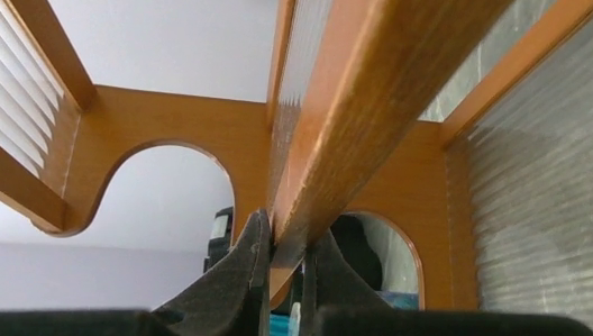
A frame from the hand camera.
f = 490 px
Looking through the camera, pixel <580, 239> is about 9.3 in away.
Pixel <531, 183> sits 11.1 in from the camera.
In this photo, of pixel <171, 216> and pixel <371, 252>, the one closer to the camera is pixel <371, 252>.
Between pixel <189, 64> and pixel <545, 116>, the one that lies farther from the camera is pixel <189, 64>.
Pixel <544, 207> appears at a camera distance of 10.5 in.
